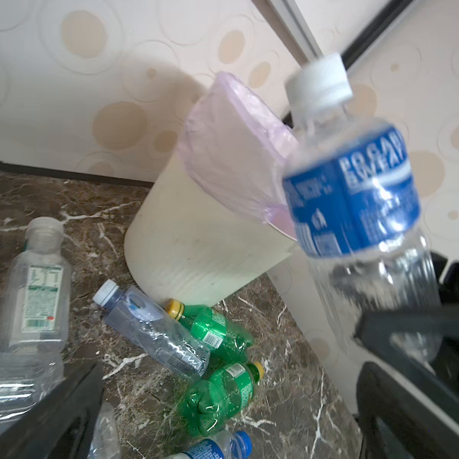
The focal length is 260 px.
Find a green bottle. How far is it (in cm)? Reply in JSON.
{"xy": [221, 333], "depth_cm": 41.3}
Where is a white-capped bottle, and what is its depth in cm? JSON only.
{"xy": [348, 179], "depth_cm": 11.9}
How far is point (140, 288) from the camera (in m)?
0.425
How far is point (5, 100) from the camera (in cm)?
35.8
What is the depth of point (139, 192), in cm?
56.7
